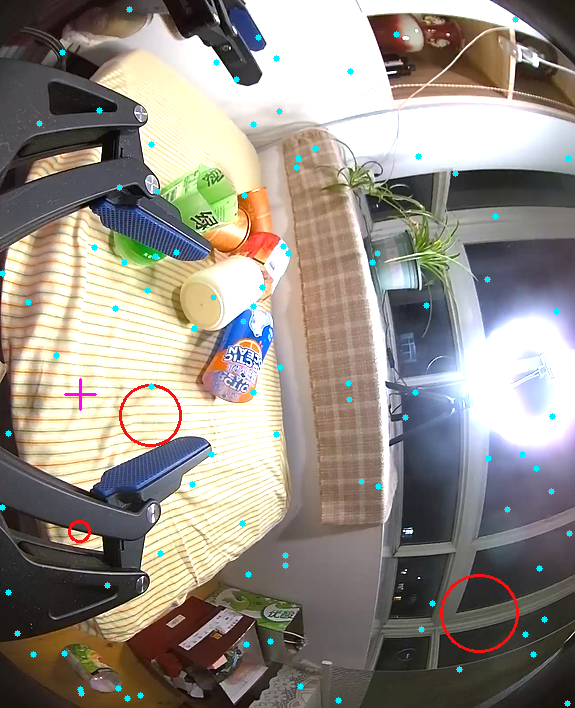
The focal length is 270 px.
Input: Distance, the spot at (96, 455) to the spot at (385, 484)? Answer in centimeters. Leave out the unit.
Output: 46.4
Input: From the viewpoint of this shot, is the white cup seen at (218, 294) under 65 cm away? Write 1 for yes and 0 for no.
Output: 1
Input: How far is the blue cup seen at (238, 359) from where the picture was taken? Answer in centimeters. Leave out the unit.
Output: 31.5
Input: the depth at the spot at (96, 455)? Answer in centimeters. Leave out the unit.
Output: 17.8
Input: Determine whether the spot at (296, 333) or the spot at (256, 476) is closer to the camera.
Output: spot at (256, 476)
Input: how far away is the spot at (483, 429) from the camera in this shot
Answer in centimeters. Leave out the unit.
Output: 96.3
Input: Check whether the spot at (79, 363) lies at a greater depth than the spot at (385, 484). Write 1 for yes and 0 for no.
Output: 0
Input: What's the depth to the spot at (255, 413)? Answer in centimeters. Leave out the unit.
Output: 42.9
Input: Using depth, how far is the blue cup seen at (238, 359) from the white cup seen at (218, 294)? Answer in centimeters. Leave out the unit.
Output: 7.9
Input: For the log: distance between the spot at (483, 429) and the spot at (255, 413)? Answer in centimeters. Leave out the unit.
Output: 114.9
